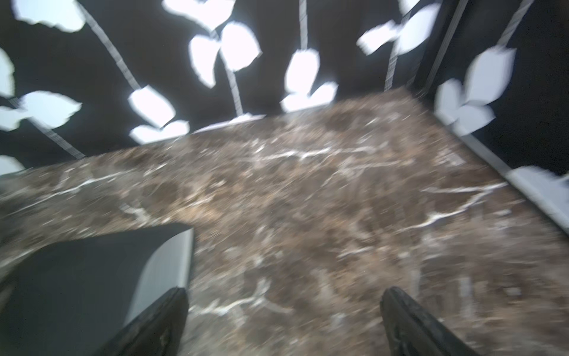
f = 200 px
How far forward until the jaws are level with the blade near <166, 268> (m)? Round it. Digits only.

0.13

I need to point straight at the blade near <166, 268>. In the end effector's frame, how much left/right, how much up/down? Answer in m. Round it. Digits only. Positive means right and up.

[-0.16, -0.13]

